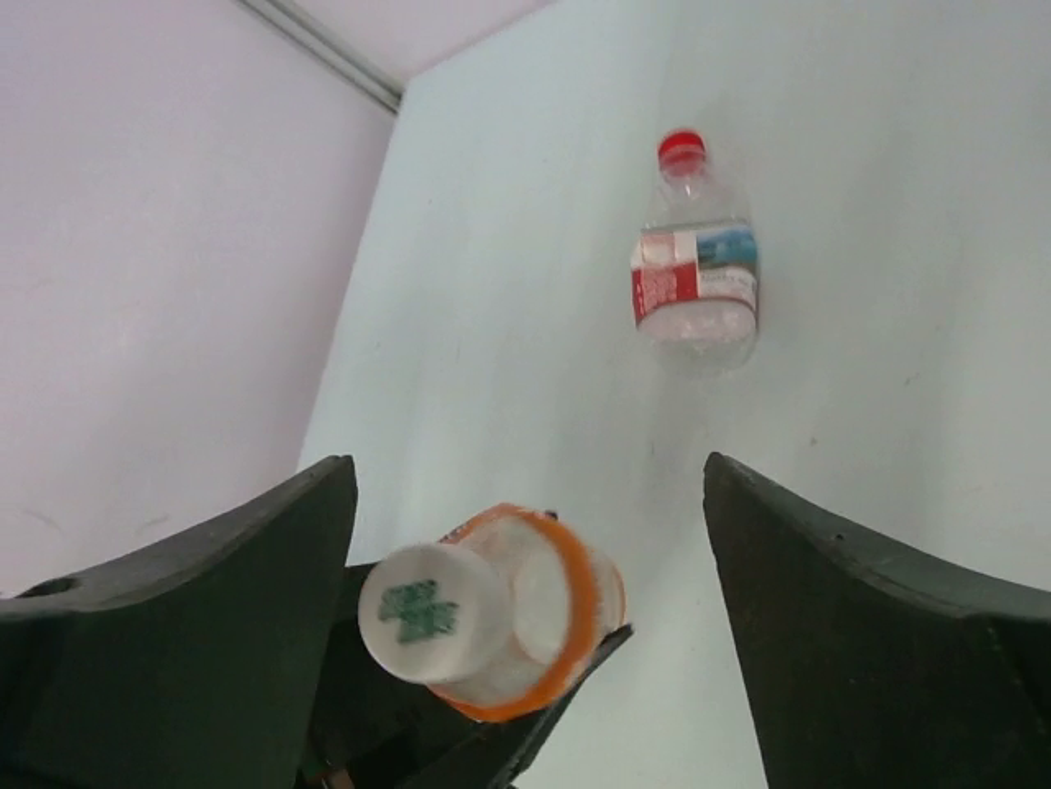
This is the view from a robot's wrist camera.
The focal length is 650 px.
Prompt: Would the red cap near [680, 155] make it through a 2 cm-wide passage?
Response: No.

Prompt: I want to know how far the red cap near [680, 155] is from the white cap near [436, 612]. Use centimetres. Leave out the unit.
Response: 38.9

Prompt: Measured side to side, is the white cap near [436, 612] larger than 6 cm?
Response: No.

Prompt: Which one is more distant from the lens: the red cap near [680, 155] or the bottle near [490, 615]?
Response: red cap

